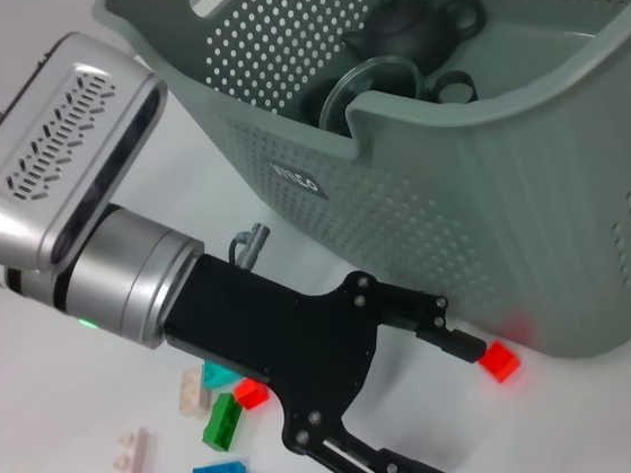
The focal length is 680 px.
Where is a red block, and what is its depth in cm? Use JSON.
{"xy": [251, 393], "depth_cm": 41.8}
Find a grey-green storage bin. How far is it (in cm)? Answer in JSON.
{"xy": [544, 204], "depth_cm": 26.0}
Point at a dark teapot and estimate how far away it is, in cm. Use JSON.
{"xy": [409, 26], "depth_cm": 55.1}
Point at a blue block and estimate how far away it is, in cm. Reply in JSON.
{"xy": [218, 382], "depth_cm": 44.1}
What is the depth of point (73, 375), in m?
0.52
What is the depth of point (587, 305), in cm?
31.3
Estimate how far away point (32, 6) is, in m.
0.77
